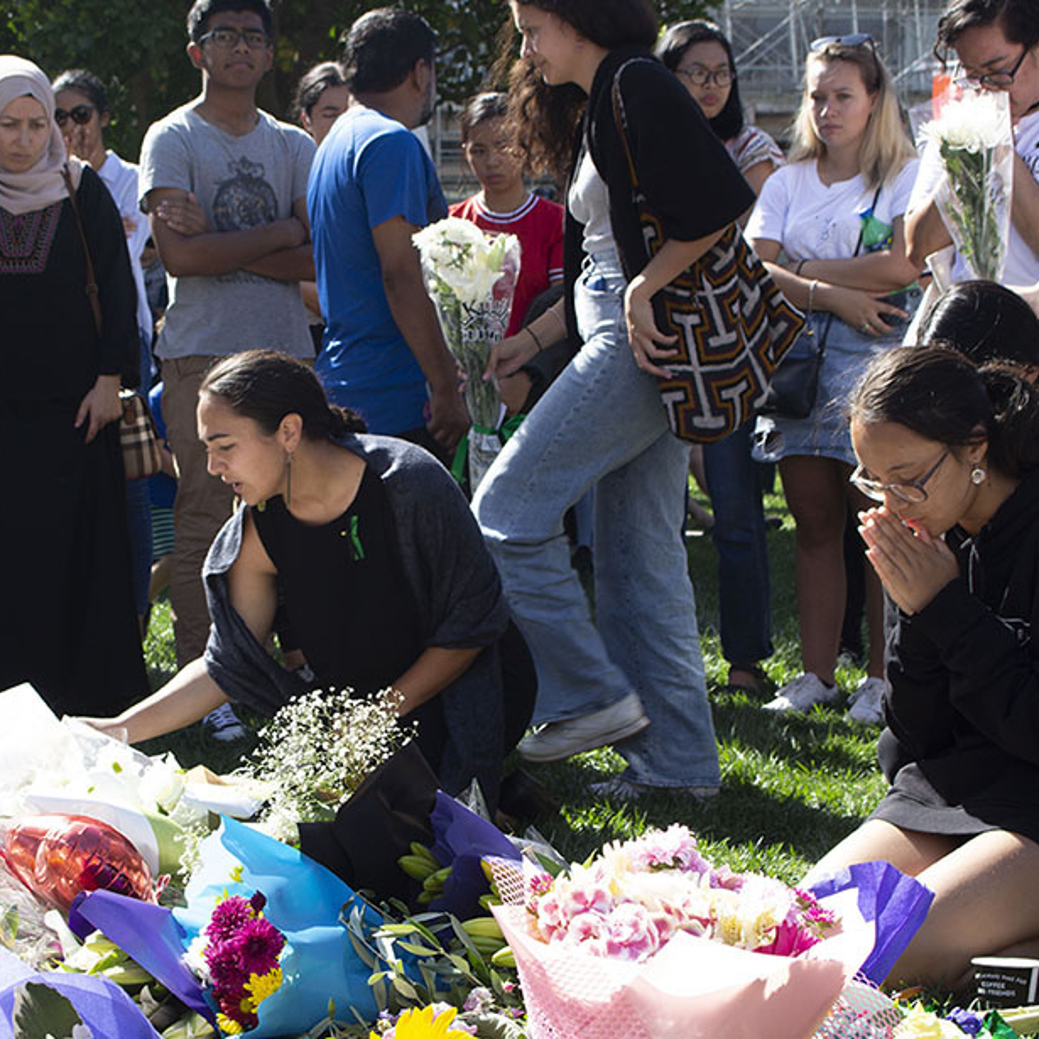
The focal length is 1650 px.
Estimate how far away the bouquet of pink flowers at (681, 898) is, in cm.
203.7
